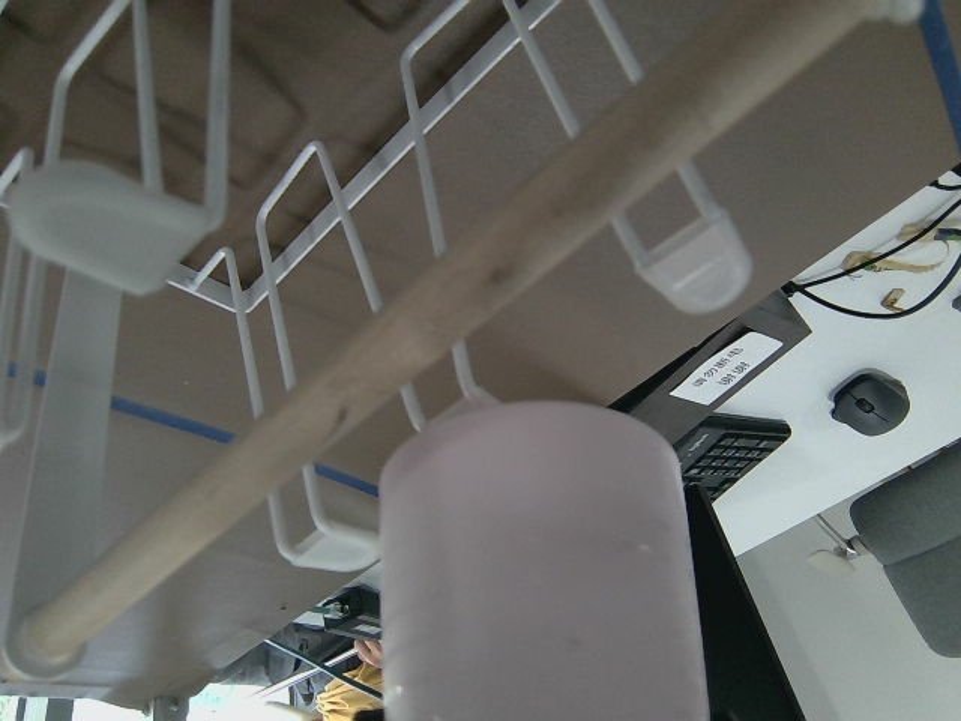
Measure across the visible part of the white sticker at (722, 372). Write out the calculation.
Actual span ~ 7.9 cm
Edge pixels: (687, 399), (770, 336)
Span in the image = sqrt((770 - 687)**2 + (399 - 336)**2) = 104 px
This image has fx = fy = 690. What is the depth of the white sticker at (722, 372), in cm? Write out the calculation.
Depth = focal length * actual span / span in the image = 690 * 7.9 / 104 = 52.4 cm
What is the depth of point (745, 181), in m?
0.347
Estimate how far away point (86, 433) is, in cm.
21.9
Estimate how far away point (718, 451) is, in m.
0.748
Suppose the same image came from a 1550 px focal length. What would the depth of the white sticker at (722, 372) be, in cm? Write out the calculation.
Depth = focal length * actual span / span in the image = 1550 * 7.9 / 104 = 117.7 cm
